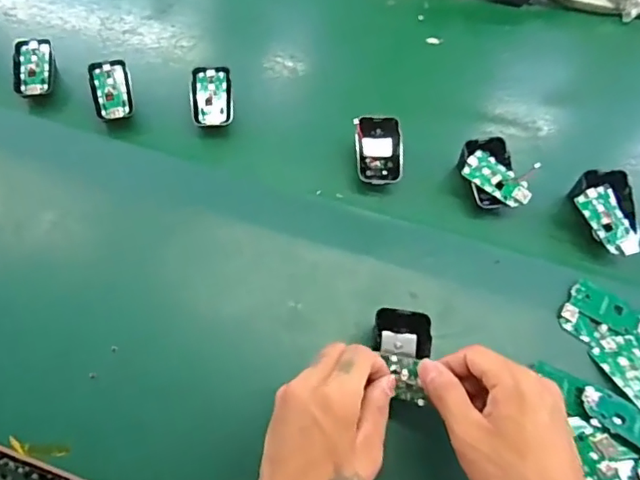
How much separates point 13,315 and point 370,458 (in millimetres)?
321

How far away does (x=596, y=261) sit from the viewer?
526 mm

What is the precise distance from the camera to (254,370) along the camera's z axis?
43.5cm

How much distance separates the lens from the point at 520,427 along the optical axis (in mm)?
338

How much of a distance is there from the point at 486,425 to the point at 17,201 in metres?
0.450

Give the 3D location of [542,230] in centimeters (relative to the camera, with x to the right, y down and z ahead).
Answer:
(21.1, -1.2, 53.6)

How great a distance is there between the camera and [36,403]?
39.8 centimetres

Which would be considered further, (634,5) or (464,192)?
(634,5)

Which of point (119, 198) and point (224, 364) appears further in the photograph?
point (119, 198)

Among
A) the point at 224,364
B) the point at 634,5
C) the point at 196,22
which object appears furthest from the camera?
the point at 634,5

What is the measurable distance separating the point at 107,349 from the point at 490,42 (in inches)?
22.23

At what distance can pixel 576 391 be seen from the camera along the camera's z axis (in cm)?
45.1

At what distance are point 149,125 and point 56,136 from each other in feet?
0.342

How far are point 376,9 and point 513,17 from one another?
17.7 centimetres

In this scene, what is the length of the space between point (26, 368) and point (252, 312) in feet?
0.646

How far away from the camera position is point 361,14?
2.150 ft

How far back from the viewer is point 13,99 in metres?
0.531

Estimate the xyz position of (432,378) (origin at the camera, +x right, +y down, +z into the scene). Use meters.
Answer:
(0.076, 0.096, 0.385)

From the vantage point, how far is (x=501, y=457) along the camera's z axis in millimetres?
336

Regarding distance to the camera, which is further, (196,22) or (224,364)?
(196,22)

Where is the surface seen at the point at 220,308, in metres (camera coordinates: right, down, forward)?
(-0.091, 0.060, 0.451)

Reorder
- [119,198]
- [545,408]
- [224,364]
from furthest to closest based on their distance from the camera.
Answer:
[119,198], [224,364], [545,408]

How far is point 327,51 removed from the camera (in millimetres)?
624
